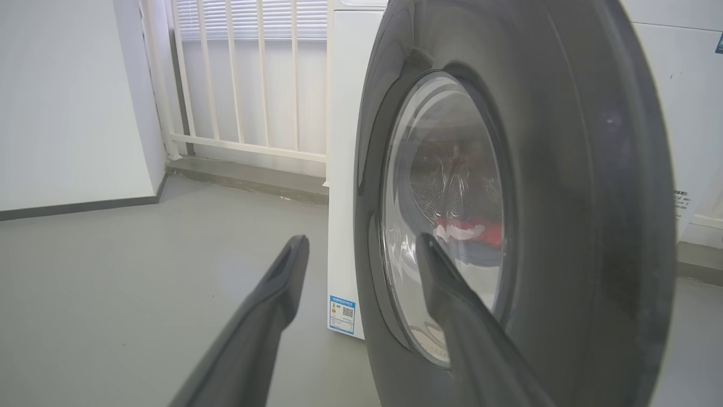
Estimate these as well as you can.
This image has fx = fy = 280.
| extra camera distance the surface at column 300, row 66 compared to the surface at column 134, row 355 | 537 millimetres |
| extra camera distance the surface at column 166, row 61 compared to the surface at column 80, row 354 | 725 millimetres |
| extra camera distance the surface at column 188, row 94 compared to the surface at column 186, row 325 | 669 millimetres |
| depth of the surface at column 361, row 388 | 592 millimetres |
